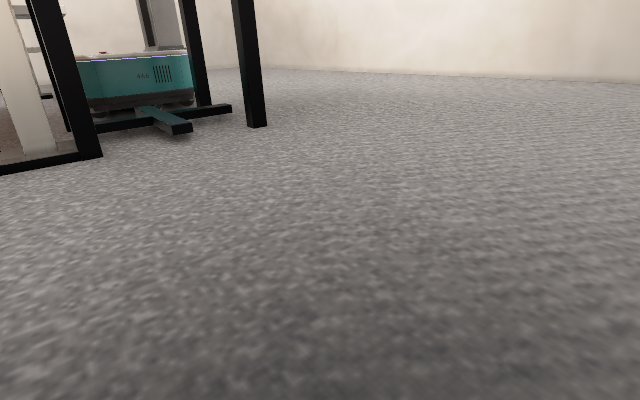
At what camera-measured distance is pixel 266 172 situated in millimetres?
779

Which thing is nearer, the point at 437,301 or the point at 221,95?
the point at 437,301

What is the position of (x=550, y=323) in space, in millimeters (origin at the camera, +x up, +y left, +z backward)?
(-112, -209, -338)

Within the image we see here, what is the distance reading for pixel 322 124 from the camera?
119.6cm

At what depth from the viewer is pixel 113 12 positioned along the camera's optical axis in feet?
12.256

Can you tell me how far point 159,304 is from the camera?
0.393 m

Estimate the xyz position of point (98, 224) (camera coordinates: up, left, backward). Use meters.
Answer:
(-0.039, 0.348, -0.586)

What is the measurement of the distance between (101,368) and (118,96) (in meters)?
1.436

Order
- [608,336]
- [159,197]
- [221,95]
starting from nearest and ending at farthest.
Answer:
[608,336]
[159,197]
[221,95]

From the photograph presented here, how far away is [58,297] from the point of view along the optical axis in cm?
41.4

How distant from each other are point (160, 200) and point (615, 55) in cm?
198.3

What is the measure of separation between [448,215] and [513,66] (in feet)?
6.092

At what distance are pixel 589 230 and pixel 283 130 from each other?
0.844 m

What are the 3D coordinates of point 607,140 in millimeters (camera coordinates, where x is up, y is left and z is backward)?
(137, -664, -861)

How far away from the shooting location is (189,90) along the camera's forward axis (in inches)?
65.09

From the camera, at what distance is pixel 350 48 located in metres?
2.999

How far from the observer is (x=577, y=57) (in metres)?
1.770

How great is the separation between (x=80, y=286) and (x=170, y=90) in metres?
1.345

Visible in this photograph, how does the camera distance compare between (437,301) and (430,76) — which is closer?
(437,301)

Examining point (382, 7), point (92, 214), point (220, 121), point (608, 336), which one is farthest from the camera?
point (382, 7)

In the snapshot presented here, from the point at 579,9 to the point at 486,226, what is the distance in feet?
5.875

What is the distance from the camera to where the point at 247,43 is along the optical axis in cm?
109.7

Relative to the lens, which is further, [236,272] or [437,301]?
[236,272]
